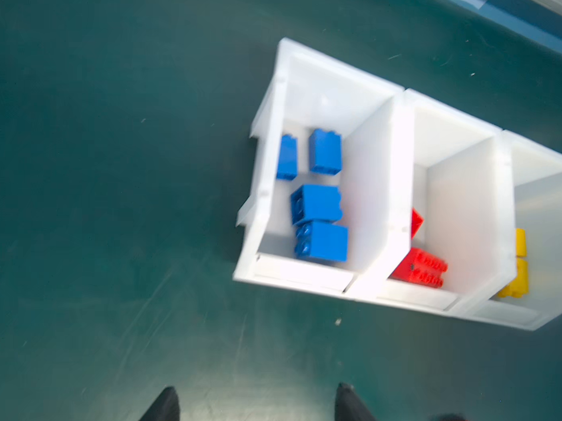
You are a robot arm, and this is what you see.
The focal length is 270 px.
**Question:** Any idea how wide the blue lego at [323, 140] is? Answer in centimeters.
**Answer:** About 3.6 cm

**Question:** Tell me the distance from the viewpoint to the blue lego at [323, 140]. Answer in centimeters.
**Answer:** About 28.6 cm

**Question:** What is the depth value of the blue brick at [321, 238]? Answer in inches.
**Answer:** About 9.8 in

